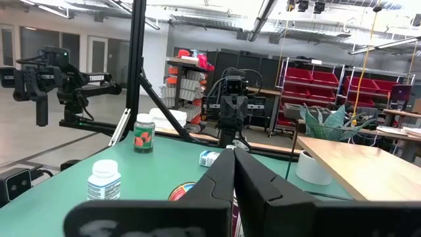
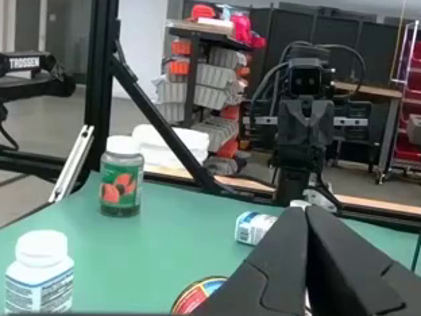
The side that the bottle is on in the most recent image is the left.
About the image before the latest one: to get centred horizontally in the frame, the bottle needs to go right.
